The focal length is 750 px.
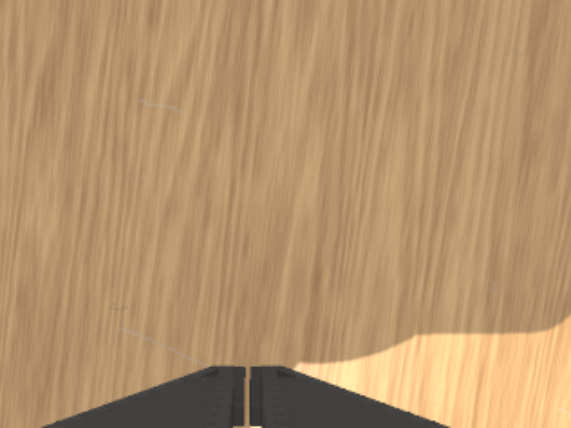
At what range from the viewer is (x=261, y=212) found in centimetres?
16.6

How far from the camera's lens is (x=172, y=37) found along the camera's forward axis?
15.9cm

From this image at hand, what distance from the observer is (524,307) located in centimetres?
17.3

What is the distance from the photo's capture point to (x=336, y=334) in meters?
0.171

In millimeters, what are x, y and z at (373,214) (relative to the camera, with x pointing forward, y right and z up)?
(168, 19, 0)

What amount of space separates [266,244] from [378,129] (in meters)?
0.035

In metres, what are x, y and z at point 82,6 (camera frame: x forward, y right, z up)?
(0.157, -0.043, 0.044)

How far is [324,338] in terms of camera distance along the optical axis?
171 mm

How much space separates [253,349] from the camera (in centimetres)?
17.0

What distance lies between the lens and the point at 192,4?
0.159 m

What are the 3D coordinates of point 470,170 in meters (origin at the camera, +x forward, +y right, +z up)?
(0.168, 0.041, 0.010)

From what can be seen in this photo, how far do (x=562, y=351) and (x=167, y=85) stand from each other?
10.8cm

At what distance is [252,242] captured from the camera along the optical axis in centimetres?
16.6

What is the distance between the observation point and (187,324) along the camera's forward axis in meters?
0.168

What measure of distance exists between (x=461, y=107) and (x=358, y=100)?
0.075 ft
